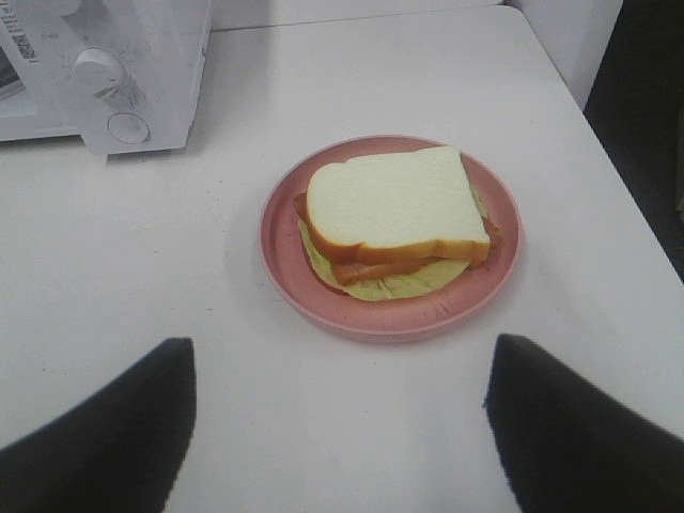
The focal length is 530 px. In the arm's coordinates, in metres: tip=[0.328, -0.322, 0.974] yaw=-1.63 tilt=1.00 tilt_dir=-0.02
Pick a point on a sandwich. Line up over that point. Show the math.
Sandwich: at (391, 218)
Spot straight below the gripper: below the picture
Error right in the picture ≈ 0.032 m
Error up in the picture ≈ 0.200 m
Picture right, in the arm's axes = (cos(yaw), sin(yaw)) = (cos(-1.63), sin(-1.63)) = (-0.059, -0.998)
Picture up, in the arm's axes = (-sin(yaw), cos(yaw)) = (0.998, -0.059)
Move = error right · picture right + error up · picture up = 0.032 · (-0.059, -0.998) + 0.200 · (0.998, -0.059) = (0.198, -0.044) m
Target = tip + move = (0.328, -0.322) + (0.198, -0.044) = (0.526, -0.366) m
Length of the move = √(0.198² + (-0.044)²) = 0.203 m
Already lined up (within 0.02 m)? 0.203 ≥ 0.02, so no
